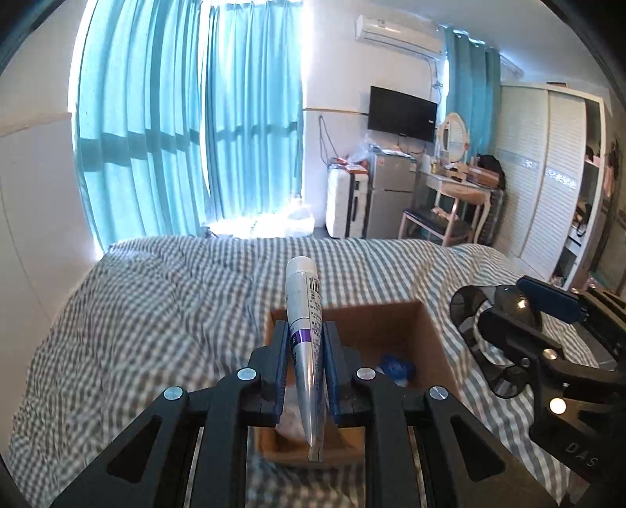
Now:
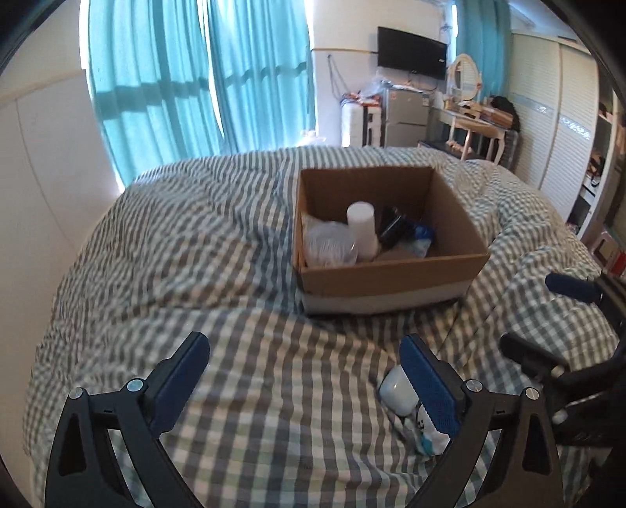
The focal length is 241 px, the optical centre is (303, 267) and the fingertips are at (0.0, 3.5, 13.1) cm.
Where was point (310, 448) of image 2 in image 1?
out of view
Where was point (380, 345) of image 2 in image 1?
[344, 489]
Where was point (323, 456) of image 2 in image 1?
out of view
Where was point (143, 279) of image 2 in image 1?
[112, 411]
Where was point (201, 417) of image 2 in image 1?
out of view
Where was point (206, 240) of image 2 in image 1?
[171, 380]
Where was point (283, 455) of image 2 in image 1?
out of view
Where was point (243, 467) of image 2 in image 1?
out of view
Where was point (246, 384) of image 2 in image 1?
out of view
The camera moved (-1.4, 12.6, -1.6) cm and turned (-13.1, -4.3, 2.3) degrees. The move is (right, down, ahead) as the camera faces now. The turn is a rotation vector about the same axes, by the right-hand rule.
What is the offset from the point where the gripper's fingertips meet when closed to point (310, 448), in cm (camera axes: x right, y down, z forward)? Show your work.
In image 1: out of view, so can't triangulate
Depth by eye ~ 13.7 cm
Right of the camera ~ 0.5 cm
Down from the camera ~ 12.9 cm
From the fingertips = (right, down, depth) - fingertips = (0.5, 12.9, 13.7) - (0.0, 3.5, 13.1) = (0.5, 9.4, 0.6) cm
Between the fingers? no
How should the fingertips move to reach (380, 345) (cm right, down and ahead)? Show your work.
In image 1: (344, 489)
Lens distortion: too large to triangulate
Depth by eye ~ 26.9 cm
Right of the camera ~ 9.3 cm
Down from the camera ~ 9.3 cm
From the fingertips = (right, down, depth) - fingertips = (9.3, 9.3, 26.9) - (0.0, 3.5, 13.1) = (9.3, 5.8, 13.8) cm
Between the fingers? no
